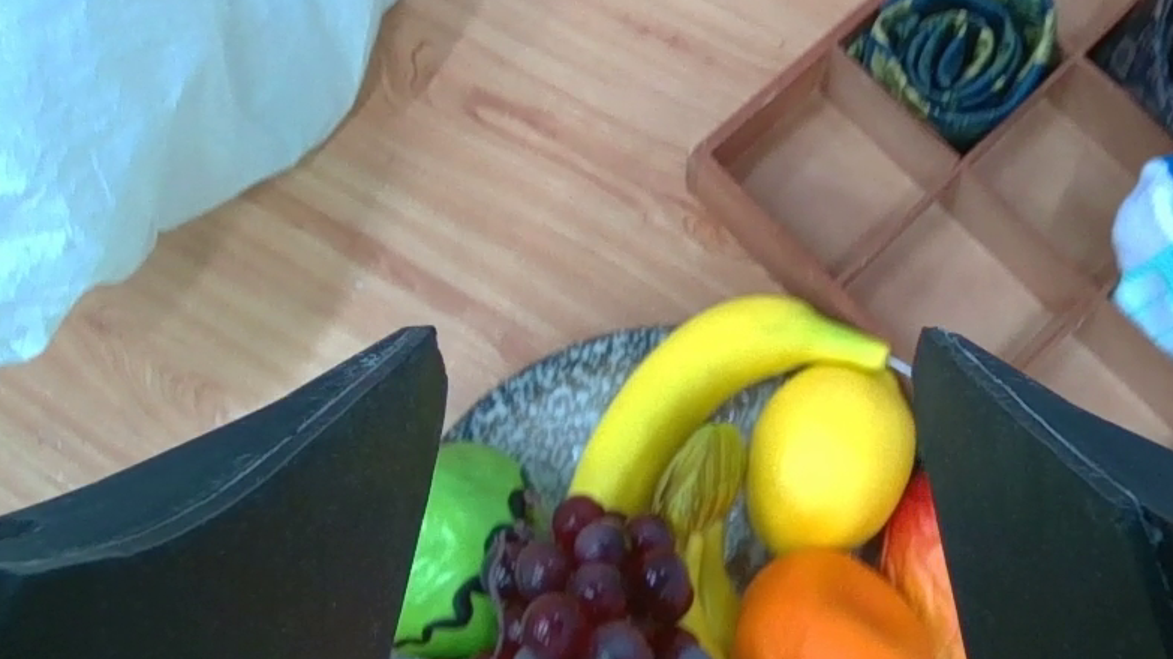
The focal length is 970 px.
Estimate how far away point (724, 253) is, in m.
0.476
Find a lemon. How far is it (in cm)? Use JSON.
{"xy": [830, 451], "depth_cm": 38.1}
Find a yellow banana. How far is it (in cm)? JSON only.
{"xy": [757, 336], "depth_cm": 41.5}
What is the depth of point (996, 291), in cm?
47.0
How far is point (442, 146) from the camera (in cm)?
48.9
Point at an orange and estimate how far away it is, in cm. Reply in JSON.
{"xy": [830, 658], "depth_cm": 33.7}
